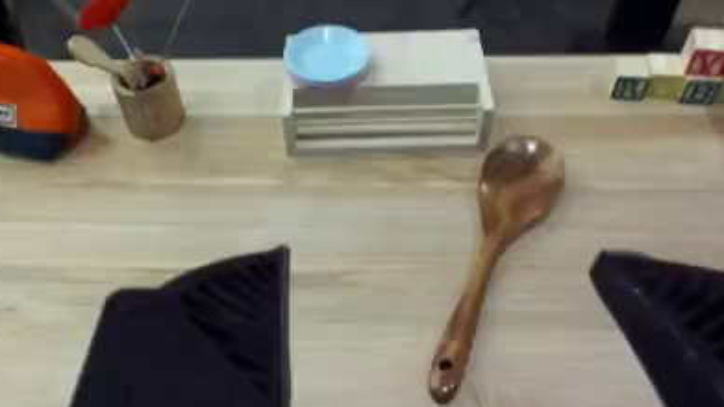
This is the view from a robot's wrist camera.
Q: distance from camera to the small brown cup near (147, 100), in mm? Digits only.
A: 611
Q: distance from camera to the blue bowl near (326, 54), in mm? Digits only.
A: 615
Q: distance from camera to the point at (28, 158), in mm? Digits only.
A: 628
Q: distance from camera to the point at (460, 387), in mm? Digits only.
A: 490
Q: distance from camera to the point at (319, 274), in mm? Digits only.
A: 549
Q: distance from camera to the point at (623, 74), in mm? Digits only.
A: 653
